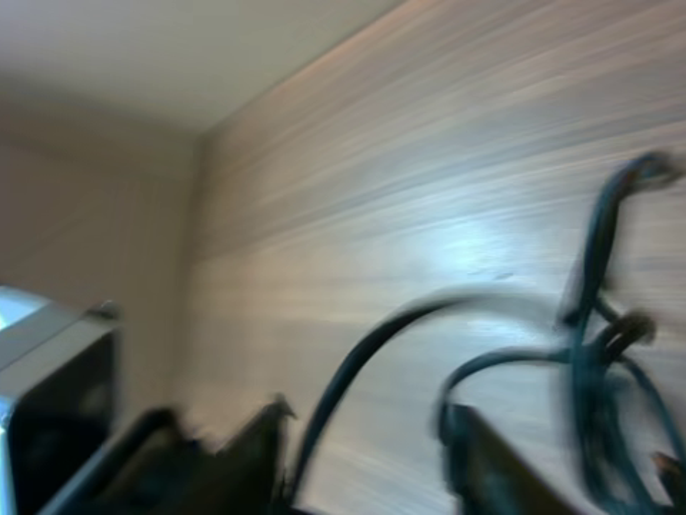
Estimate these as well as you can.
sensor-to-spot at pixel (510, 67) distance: 0.413 metres
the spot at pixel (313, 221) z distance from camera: 0.633 metres
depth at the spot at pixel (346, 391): 0.530 metres
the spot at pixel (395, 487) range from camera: 0.455 metres
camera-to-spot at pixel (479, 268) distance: 0.411 metres
